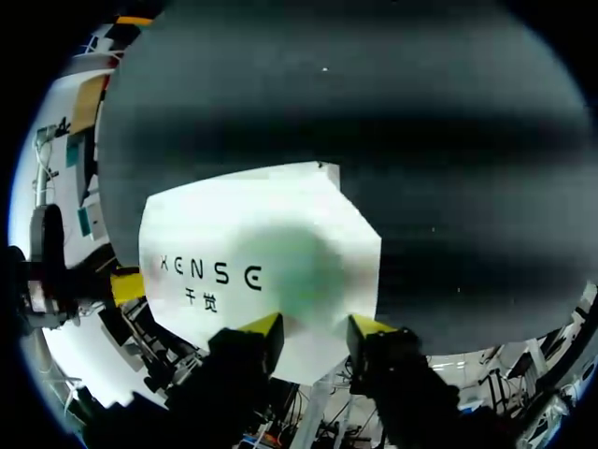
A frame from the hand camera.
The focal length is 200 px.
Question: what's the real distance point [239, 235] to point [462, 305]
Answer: The distance is about 199 mm.

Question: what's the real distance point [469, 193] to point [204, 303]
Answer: The distance is about 219 mm.

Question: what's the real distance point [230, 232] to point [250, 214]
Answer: The distance is about 20 mm.

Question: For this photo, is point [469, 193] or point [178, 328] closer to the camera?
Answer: That's point [469, 193].

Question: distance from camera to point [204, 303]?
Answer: I'd estimate 131 mm.

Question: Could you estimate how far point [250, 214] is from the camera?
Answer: The camera is 113 mm from point [250, 214].

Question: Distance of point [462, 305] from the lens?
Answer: 137 mm.

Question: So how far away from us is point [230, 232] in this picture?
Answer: Roughly 118 mm.

